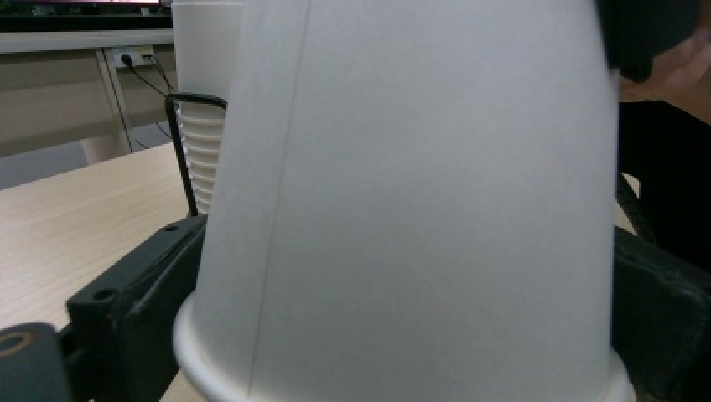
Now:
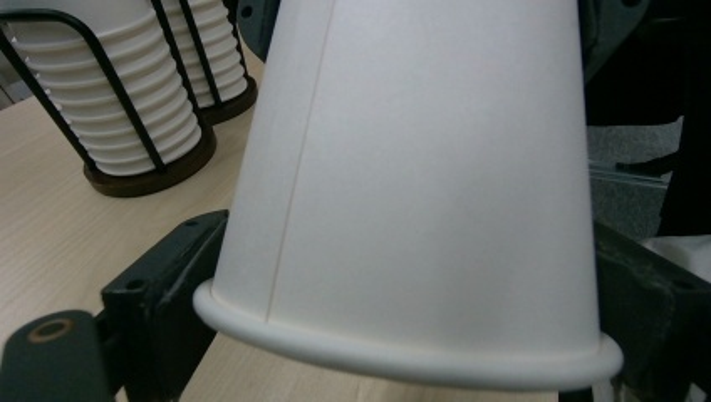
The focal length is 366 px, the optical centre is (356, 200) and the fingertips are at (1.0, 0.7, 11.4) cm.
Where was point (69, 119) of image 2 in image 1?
[192, 175]
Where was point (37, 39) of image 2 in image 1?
[196, 114]
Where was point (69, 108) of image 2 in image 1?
[197, 167]
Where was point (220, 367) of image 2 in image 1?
out of view
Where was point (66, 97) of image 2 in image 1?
[199, 160]
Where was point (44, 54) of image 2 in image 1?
[196, 126]
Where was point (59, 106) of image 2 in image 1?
[189, 164]
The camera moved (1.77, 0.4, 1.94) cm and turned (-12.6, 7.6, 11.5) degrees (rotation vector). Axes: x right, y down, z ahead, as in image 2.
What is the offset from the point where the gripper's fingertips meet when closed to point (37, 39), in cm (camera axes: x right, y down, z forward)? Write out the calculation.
In image 1: (196, 114)
Lens distortion: small
Corrected for the turn = (196, 114) rotated by (12.6, -7.6, -11.5) degrees = (94, 58)
Disparity in x = 94 − 37 = 57 px
Pixels from centre = 94 − 356 = -262 px
Depth = (focal length × move right − pixels from centre × move ahead) / disparity = (366 × 1.77 − (-262) × 1.94) / 57 = (647.82 − (-508.28)) / 57 = 1156.1 / 57 = 20.3 cm
Right of the camera ≈ -17.9 cm
Down from the camera ≈ -9.1 cm
From the fingertips = (right, down, depth) − fingertips = (-17.9, -9.1, 20.3) − (1.0, 0.7, 11.4) = (-18.9, -9.8, 8.9) cm
If I closed now, would that point be between the fingertips? no
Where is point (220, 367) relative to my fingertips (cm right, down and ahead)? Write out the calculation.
In image 1: out of view, so can't triangulate
Depth by eye ≈ 16.4 cm
Right of the camera = (x − centre x) × depth / focal length = (220 − 356) × 16.4 / 366 = -6.1 cm
Down from the camera = (y − centre y) × depth / focal length = (367 − 200) × 16.4 / 366 = 7.5 cm
From the fingertips = (right, down, depth) − fingertips = (-6.1, 7.5, 16.4) − (1.0, 0.7, 11.4) = (-7.1, 6.8, 5.0) cm
If I closed now, would that point be between the fingertips? no
